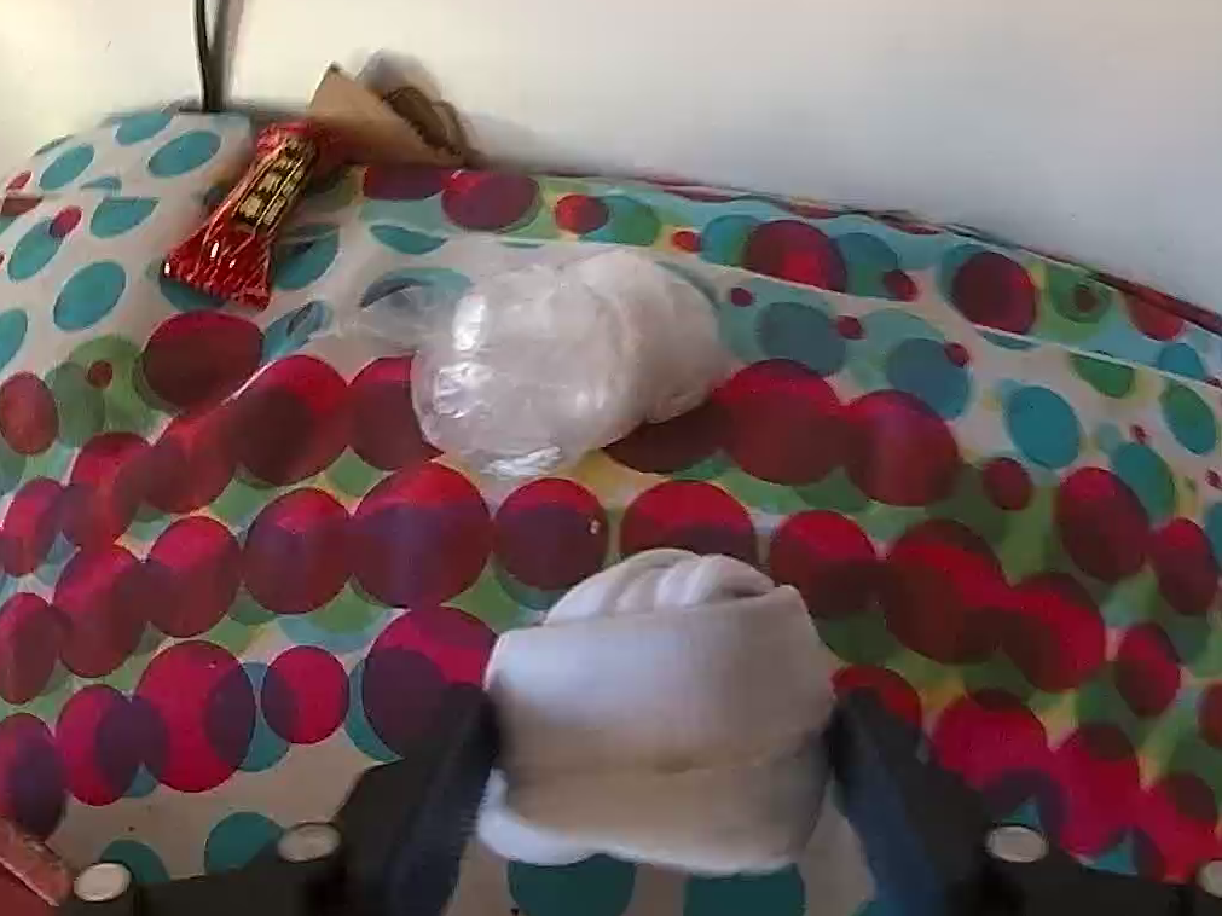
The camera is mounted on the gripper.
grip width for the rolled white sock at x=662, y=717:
5 cm
